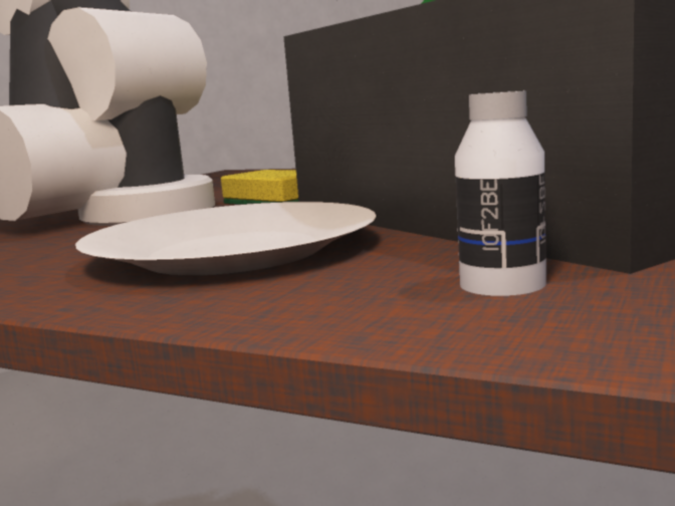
Q1. Give the 3D distance separating the point at (255, 200) and the sponge at pixel (260, 187). In cm, please. Format: JSON
A1. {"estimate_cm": 2.0}

Q2. How do the bottle at pixel (500, 199) and the point at (255, 200) compare, which is closer to the camera? Format: JSON
A2. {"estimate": "bottle at pixel (500, 199)"}

Q3. What is the distance between the camera and the sponge at pixel (260, 187)? In cm, please. Format: JSON
A3. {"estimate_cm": 75.0}

Q4. I'd like the distance from the camera to the point at (452, 418). In cm, please. Format: JSON
A4. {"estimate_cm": 27.2}

Q5. Tell me how far it is between the bottle at pixel (500, 199) and the plate at pixel (227, 237). In cm, please. Format: JSON
A5. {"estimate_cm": 27.9}

Q6. Relative to the camera, is the plate at pixel (227, 237) nearer than the point at (503, 316)? Format: JSON
A6. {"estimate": false}

Q7. Give me the depth of the point at (17, 180). In cm, please. Format: JSON
A7. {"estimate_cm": 64.9}

